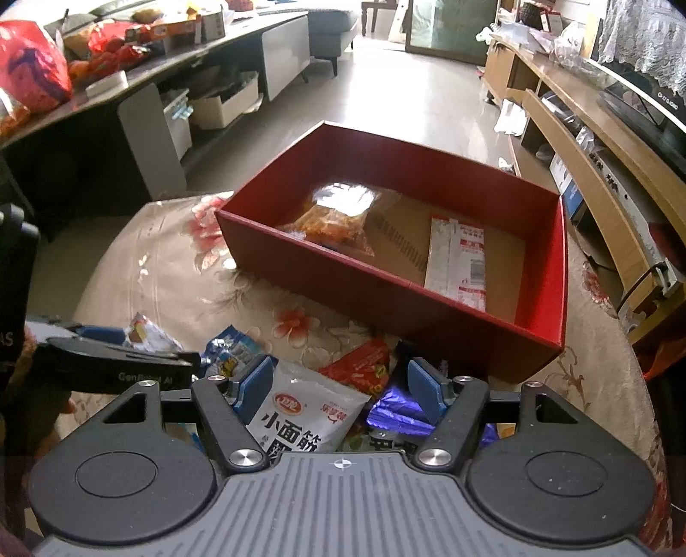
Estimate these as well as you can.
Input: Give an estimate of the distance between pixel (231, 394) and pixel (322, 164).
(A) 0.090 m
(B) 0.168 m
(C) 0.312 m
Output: C
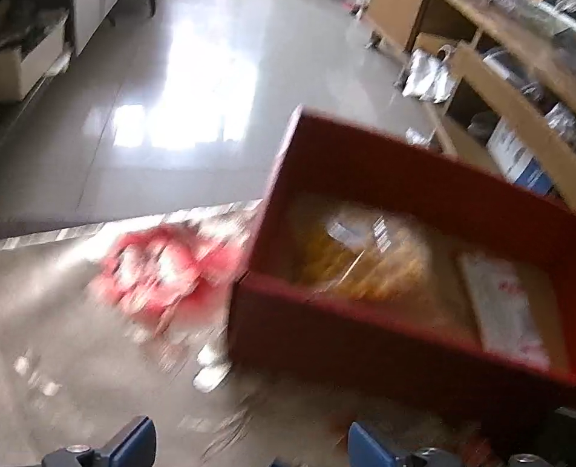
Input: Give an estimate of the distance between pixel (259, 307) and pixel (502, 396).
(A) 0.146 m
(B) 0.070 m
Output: A
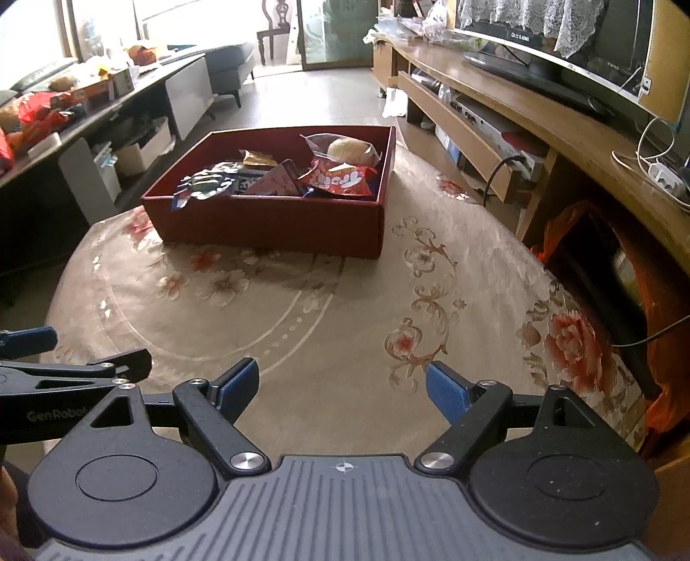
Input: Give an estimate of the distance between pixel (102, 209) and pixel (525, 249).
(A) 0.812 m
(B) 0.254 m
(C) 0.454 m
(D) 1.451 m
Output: A
